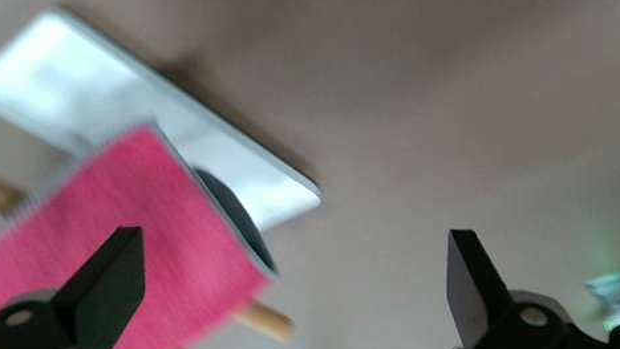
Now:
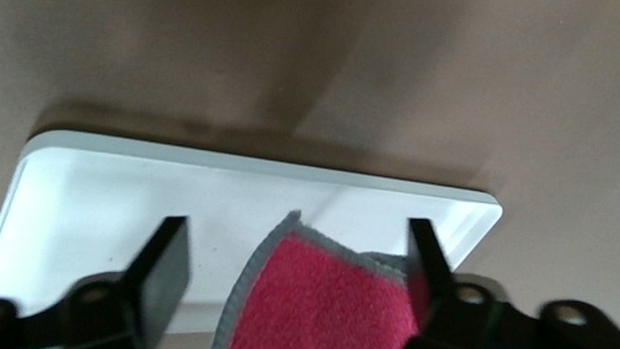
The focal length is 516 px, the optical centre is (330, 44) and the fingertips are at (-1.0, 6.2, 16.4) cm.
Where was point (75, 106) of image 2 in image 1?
[79, 2]
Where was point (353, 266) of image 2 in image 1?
[183, 171]
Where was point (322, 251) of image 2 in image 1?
[165, 150]
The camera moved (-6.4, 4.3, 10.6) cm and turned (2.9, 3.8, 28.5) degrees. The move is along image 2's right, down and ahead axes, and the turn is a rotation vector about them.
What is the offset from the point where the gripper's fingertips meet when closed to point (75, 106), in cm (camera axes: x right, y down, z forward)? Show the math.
Match in image 1: (79, 2)
Lens distortion: small
Corrected for the turn = (79, 2) rotated by (-2.9, -3.8, -28.5) degrees = (53, 164)
Parallax in y = 164 - 106 = 58 px
Pixels from centre = 164 - 44 = 120 px
Depth = (focal length × move down - pixels from centre × move ahead) / parallax = (516 × 4.3 - 120 × 10.6) / 58 = (2218.8 - 1272) / 58 = 946.8 / 58 = 16.3 cm
Right of the camera = (x - centre x) × depth / focal length = (75 - 330) × 16.3 / 516 = -8.1 cm
Down from the camera = (y - centre y) × depth / focal length = (106 - 44) × 16.3 / 516 = 2.0 cm
From the fingertips = (right, down, depth) - fingertips = (-8.1, 2.0, 16.3) - (-1.0, 6.2, 16.4) = (-7.1, -4.2, -0.1) cm
Is that point where the fingertips would close? no
